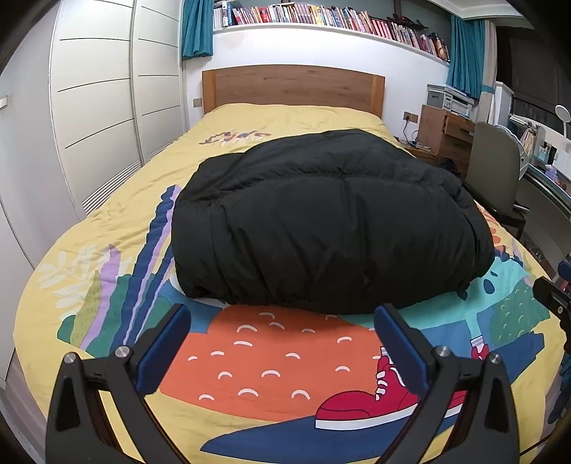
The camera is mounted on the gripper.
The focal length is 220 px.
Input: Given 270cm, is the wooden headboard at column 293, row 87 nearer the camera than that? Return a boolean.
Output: true
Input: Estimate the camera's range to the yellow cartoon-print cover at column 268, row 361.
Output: 25cm
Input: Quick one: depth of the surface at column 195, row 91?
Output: 168cm
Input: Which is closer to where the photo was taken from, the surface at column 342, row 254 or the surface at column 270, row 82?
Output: the surface at column 342, row 254
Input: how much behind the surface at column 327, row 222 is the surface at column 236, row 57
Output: 123cm
